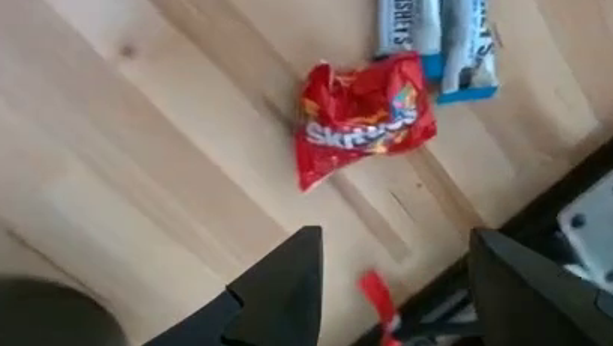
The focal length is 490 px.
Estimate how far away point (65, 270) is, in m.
0.24
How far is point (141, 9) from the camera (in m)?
0.21
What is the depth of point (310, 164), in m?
0.23
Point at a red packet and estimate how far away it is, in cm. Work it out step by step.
Location: (365, 119)
Endpoints: (295, 129), (433, 110)
Span in pixels = √((433 - 295)² + (129 - 110)²) = 139 px
True span ≈ 6.8 cm
Depth = focal length × true span / span in pixels = 490 × 6.8 / 139 = 24.0 cm
